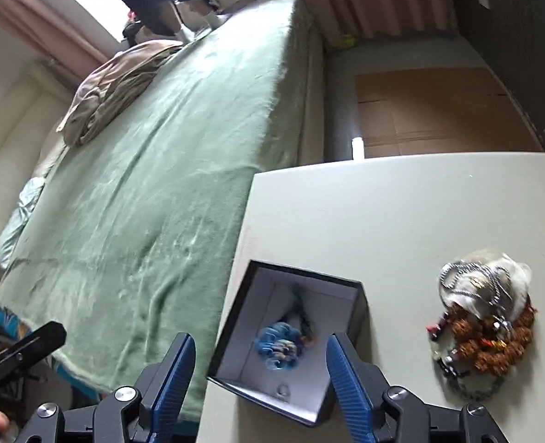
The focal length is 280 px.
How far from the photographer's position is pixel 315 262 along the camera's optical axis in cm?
29.3

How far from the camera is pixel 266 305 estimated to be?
27.6 cm

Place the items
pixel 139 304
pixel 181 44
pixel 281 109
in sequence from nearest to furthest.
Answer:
pixel 139 304 → pixel 281 109 → pixel 181 44

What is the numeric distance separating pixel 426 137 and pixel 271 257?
829 mm

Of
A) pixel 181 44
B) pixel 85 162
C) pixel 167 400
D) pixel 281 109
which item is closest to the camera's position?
pixel 167 400

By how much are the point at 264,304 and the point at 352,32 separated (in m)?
1.613

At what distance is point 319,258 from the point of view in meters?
0.294

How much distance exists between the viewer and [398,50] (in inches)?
47.20

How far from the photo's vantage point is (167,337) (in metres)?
0.321

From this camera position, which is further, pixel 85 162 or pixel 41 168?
pixel 41 168

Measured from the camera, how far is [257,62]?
65.6cm

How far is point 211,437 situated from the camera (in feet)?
0.741

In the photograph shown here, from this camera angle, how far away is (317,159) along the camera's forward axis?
775 mm

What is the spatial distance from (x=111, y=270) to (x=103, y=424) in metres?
0.467

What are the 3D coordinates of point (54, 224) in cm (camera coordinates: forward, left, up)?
(78.9, 76.7, 2.2)

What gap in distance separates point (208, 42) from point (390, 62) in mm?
847

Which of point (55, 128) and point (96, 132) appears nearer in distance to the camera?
point (96, 132)

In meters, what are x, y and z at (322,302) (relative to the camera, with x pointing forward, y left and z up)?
(0.260, -0.049, -0.076)

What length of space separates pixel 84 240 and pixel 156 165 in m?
0.253

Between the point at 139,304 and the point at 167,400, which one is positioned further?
the point at 139,304

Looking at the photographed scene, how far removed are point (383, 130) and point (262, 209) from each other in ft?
2.592

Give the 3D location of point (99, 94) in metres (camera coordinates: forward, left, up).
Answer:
(1.181, 0.879, 0.706)

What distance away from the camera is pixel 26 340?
0.378 feet
